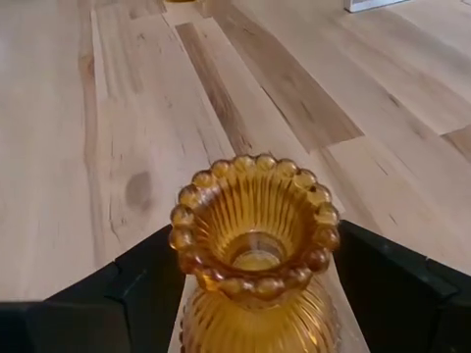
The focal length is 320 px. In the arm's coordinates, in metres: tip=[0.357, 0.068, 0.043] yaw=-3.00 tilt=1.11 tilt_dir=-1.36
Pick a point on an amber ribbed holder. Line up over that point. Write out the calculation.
Amber ribbed holder: pixel (254, 215)
Going straight down, the gripper lands at: (268, 230)
Offset right in the image ≈ -0.003 m
Offset up in the image ≈ -0.007 m (as if seen from straight overhead; perspective puts the point's pixel above the landing spot)
Image right, in the arm's axes = (cos(yaw), sin(yaw)) = (cos(-3.00), sin(-3.00)) = (-0.990, -0.141)
Image up, in the arm's axes = (-sin(yaw), cos(yaw)) = (0.141, -0.990)
Move = offset right × image right + offset up × image up = -0.003 × (-0.990, -0.141) + (-0.007) × (0.141, -0.990) = (0.002, 0.007) m
New position = tip + move = (0.357, 0.068) + (0.002, 0.007) = (0.359, 0.075) m
Length of the move = √(0.002² + 0.007²) = 0.007 m
Lined up already (within 0.02 m)? 0.007 < 0.02, so yes
